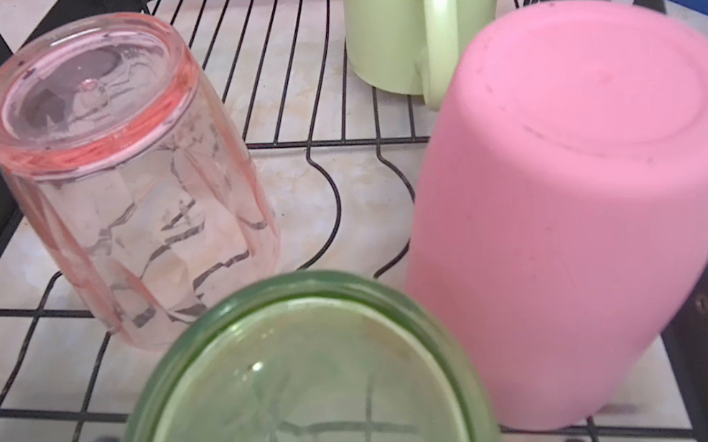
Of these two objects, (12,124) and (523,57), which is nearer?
(523,57)

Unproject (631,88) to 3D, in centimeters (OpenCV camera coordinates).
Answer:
(5.6, -2.5, 10.0)

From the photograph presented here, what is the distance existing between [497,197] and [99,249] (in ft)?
0.38

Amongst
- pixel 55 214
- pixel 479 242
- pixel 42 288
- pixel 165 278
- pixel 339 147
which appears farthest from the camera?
pixel 339 147

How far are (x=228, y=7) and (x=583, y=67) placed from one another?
31.6 cm

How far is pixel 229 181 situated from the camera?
162mm

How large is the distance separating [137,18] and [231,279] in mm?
90

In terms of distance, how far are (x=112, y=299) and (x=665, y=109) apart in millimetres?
165

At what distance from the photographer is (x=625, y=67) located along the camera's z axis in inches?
4.08

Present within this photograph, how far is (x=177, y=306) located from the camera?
0.553ft

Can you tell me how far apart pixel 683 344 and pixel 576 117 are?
115mm

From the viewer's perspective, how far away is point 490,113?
0.324 feet

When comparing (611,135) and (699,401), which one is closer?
(611,135)

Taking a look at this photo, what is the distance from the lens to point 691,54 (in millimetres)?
104

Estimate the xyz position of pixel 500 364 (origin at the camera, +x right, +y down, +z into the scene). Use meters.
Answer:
(0.040, 0.037, 0.138)

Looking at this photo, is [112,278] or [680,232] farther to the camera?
[112,278]

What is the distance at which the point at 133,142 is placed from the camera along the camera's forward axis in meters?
0.13

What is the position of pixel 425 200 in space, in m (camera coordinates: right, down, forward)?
(0.019, -0.005, 0.132)

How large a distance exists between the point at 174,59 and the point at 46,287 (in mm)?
132

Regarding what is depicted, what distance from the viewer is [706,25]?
316 mm

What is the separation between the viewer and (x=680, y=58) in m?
0.10

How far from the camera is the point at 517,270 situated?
11.0 centimetres

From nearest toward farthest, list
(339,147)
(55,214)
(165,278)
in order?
(55,214) → (165,278) → (339,147)
